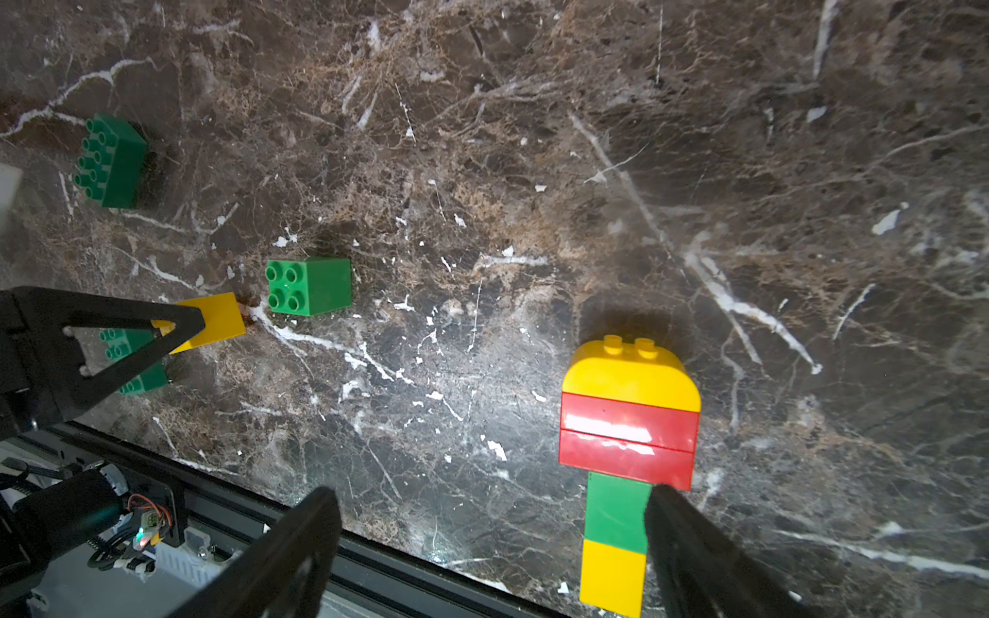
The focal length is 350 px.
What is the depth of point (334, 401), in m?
0.271
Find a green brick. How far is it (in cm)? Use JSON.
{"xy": [307, 286], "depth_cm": 21.2}
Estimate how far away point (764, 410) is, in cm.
18.0
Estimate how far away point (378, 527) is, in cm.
27.9
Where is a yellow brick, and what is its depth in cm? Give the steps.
Position in the image: (613, 569)
Endpoints: (581, 575), (643, 582)
Size in the image = √((643 - 581)² + (582 - 575)²) = 62 px
Actual size ≈ 3.2 cm
Depth = focal length · actual size / size in the image = 350 · 3.2 / 62 = 18.1 cm
